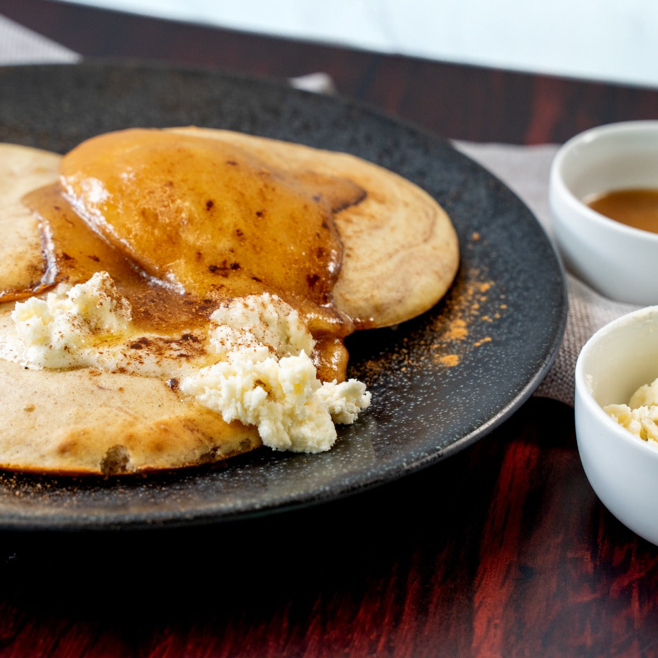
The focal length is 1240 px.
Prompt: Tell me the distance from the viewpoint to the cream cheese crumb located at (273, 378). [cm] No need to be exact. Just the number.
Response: 33

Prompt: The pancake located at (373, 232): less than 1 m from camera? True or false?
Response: True.

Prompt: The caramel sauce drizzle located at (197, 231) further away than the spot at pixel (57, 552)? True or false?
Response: True.

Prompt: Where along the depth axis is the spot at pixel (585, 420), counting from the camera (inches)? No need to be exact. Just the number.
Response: 13

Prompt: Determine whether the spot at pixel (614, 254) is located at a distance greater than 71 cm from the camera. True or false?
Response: False.

